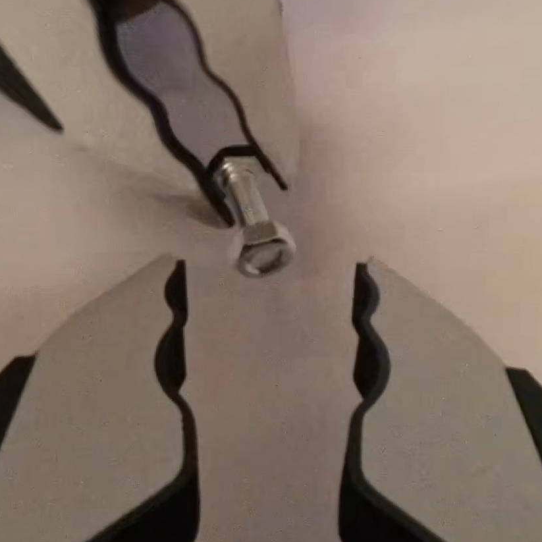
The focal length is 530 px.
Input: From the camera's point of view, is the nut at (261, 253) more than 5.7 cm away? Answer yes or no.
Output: yes
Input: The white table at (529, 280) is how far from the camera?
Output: Its depth is about 23.4 cm.
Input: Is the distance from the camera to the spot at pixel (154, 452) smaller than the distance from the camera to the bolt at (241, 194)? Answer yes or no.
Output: yes
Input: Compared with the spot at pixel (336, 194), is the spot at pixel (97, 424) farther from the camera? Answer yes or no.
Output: no
